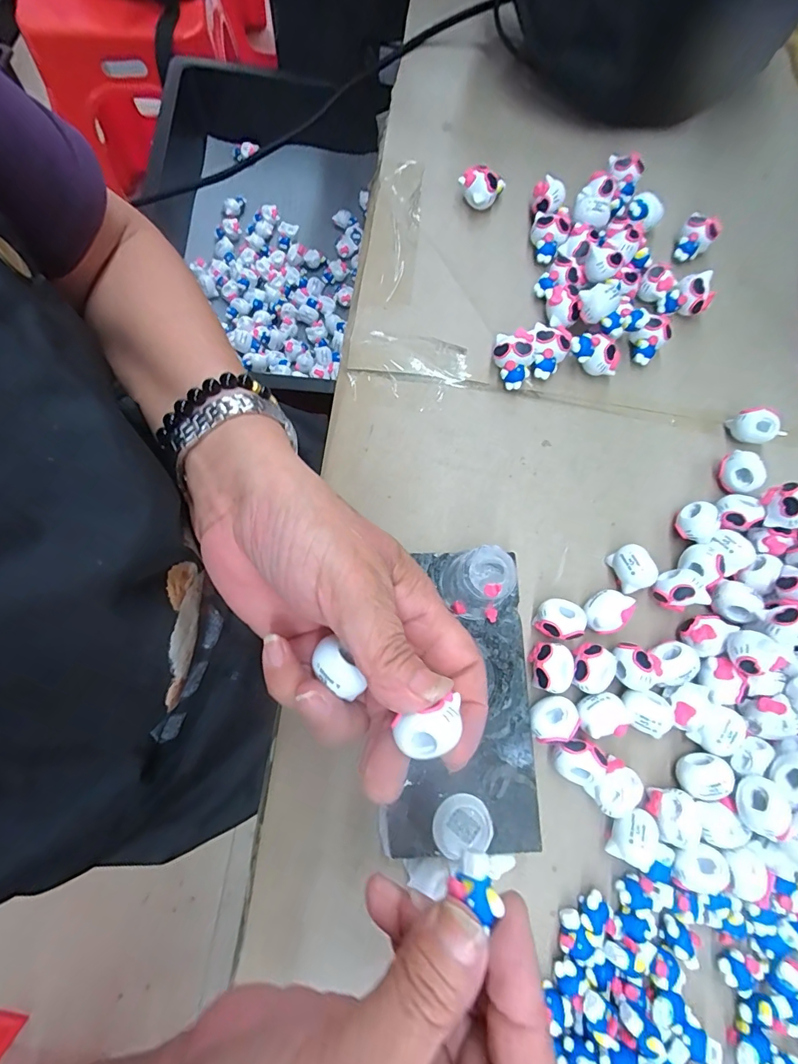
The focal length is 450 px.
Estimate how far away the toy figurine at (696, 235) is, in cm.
32.7
